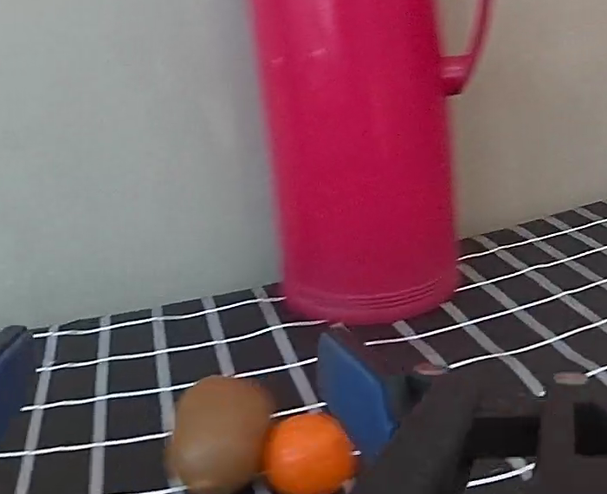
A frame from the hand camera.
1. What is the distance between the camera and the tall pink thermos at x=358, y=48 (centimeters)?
Approximately 37.8 cm.
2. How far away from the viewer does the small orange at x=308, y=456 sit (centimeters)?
It's 26.5 cm away.
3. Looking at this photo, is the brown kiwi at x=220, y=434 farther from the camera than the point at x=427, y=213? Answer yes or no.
No.
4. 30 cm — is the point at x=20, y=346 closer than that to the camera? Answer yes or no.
Yes.
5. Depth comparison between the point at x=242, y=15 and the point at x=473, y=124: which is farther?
Farther: the point at x=473, y=124
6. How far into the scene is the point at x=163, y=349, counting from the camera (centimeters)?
Approximately 41.7 cm.
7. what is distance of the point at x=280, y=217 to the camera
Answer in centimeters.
44.9 cm, roughly.
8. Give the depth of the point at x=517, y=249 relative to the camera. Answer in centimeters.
Close to 50.7 cm.
